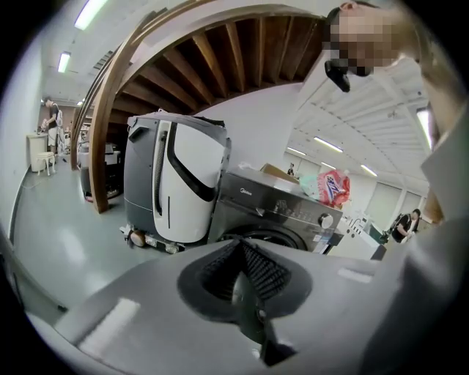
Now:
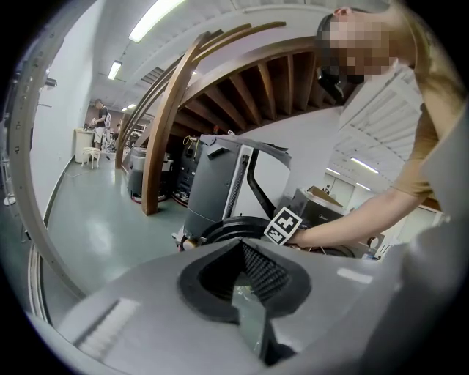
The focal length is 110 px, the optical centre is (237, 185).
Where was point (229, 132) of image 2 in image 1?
[160, 110]
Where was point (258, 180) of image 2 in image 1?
[180, 158]
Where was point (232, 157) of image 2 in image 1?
[152, 135]
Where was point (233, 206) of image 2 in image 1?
[159, 189]
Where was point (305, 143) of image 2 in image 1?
[261, 121]
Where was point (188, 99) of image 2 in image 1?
[125, 83]
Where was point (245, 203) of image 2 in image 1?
[171, 185]
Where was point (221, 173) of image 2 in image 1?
[144, 155]
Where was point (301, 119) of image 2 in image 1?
[256, 95]
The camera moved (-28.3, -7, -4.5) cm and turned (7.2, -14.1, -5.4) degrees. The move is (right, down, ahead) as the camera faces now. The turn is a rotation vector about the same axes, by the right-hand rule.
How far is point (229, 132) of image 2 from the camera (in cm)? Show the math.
Match in image 1: (160, 110)
Lens distortion: too large to triangulate
Estimated depth ≈ 86.5 cm
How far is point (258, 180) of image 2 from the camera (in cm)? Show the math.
Match in image 1: (180, 158)
Lens distortion: too large to triangulate
Estimated depth ≈ 67.0 cm
